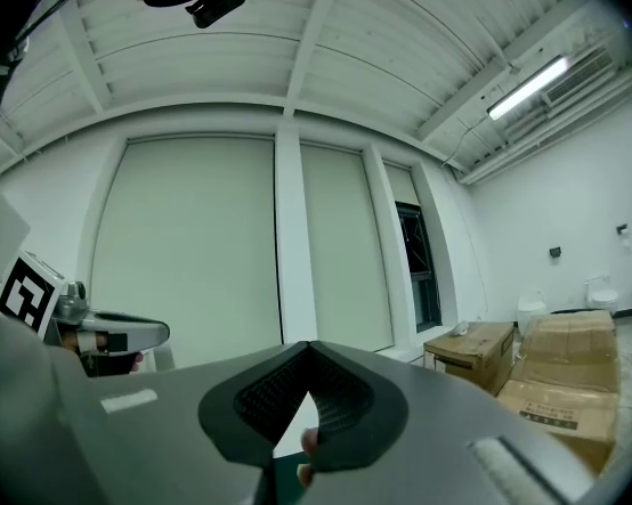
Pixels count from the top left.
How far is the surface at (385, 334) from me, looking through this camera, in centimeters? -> 135.0 cm
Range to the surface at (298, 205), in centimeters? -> 124.3 cm
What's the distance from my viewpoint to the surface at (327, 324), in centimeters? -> 122.0 cm
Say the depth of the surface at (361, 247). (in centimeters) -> 148.7 cm
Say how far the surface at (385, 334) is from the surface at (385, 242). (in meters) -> 0.827 m
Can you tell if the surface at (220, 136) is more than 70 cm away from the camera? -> yes
